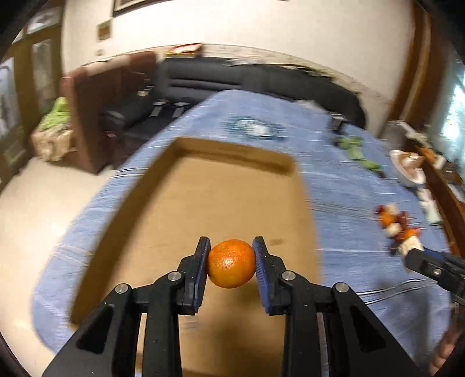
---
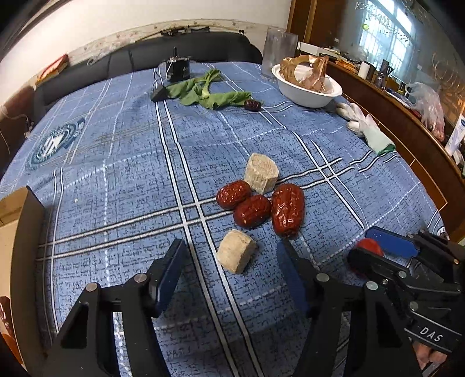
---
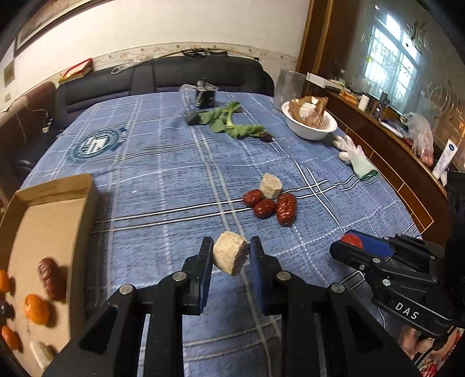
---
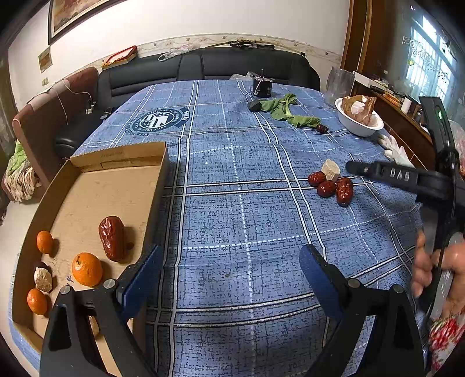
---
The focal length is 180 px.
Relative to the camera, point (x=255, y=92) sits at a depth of 44.1 cm.
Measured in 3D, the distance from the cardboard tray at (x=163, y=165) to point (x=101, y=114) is 138.2 cm.
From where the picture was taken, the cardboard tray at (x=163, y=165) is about 20.7 cm away.
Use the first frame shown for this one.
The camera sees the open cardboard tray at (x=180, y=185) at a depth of 24.3 cm.
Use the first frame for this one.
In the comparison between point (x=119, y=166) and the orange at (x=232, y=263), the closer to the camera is the orange at (x=232, y=263).
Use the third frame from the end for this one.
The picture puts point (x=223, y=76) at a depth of 36.5 cm.
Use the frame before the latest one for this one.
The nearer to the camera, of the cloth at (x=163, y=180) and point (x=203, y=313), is point (x=203, y=313).
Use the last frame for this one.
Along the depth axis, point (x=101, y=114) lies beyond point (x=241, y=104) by 61.6 cm.
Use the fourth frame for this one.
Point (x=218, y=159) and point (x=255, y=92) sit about 30.9 cm from each other.
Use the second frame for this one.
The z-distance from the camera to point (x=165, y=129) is 20.3 cm.
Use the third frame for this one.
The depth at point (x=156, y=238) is 18.1 cm.
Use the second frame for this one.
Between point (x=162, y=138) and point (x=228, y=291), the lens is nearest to point (x=228, y=291).
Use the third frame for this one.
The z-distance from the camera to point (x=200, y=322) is 12.8 cm.
